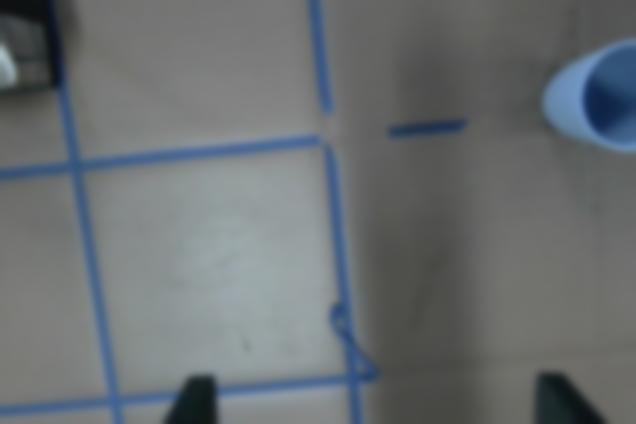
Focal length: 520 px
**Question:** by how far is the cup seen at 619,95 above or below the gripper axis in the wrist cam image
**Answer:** A correction of 11 centimeters up.

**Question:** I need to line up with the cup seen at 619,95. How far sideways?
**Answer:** Estimate: 23 centimeters to the right.

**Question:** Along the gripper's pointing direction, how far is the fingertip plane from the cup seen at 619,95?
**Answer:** The cup seen at 619,95 is 30 centimeters ahead.

